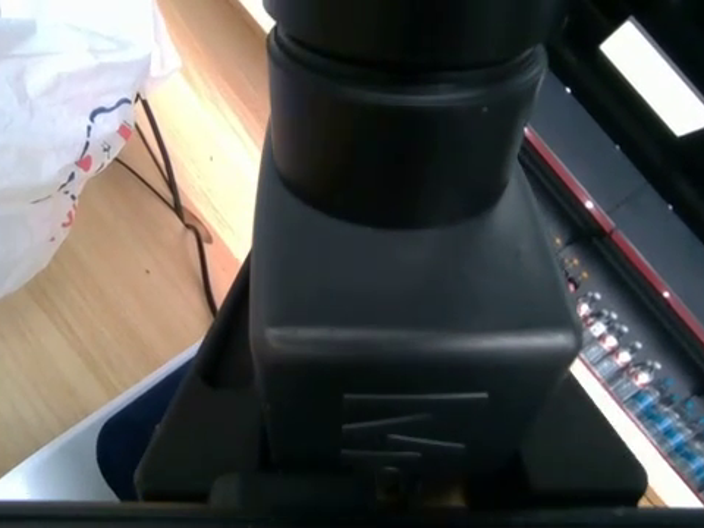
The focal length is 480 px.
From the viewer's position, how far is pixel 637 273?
171.0 centimetres

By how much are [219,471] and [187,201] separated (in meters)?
0.41

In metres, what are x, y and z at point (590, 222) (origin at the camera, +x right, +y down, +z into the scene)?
(0.839, -0.147, 1.725)

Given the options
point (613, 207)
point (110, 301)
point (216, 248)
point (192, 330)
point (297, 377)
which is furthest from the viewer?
point (613, 207)

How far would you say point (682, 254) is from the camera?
71.87 inches

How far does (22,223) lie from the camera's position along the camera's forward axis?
14.6 centimetres

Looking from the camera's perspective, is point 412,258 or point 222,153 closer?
point 412,258

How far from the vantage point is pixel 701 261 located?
1830 millimetres

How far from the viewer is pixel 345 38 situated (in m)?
0.05

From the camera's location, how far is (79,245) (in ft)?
0.81

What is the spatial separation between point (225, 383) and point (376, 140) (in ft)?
0.16

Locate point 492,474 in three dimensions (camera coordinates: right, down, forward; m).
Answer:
(0.022, 0.033, 0.075)

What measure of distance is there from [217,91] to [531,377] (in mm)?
458

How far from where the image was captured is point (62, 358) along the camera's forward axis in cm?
17.4

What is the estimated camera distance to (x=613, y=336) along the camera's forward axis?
1.75 m

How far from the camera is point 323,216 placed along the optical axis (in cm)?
6.5

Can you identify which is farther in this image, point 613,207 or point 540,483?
point 613,207

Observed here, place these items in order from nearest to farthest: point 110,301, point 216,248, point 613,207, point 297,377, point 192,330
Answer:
1. point 297,377
2. point 110,301
3. point 192,330
4. point 216,248
5. point 613,207

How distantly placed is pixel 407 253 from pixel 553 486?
0.04 m

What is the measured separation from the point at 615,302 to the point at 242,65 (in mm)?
1730

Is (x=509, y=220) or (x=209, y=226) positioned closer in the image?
(x=509, y=220)

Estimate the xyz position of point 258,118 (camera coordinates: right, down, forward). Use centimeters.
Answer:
(-8.9, -13.8, 44.9)

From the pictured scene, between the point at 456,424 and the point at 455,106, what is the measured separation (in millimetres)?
40
